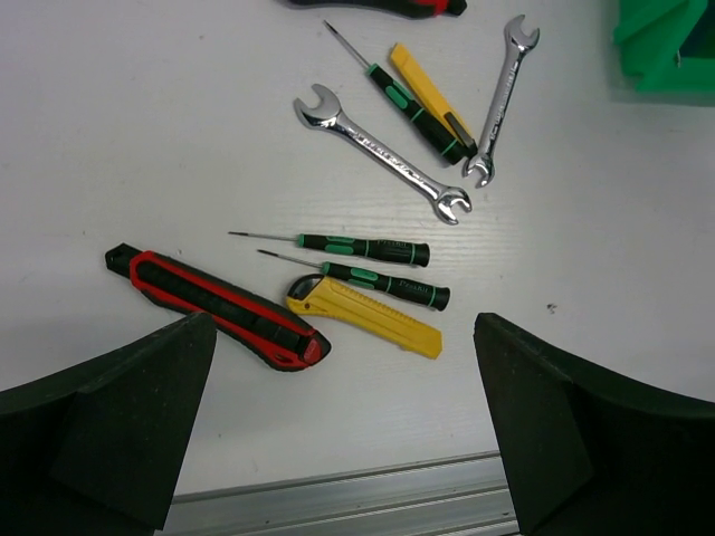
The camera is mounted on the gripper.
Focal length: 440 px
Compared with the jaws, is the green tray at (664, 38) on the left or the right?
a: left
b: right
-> b
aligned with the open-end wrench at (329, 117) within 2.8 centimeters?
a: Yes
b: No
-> b
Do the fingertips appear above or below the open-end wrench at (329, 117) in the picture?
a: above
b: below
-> b
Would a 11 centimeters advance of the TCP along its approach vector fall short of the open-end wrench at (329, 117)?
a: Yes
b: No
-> a
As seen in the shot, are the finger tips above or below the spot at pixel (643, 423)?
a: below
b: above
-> b
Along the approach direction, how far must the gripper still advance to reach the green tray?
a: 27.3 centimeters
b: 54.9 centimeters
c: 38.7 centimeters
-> a
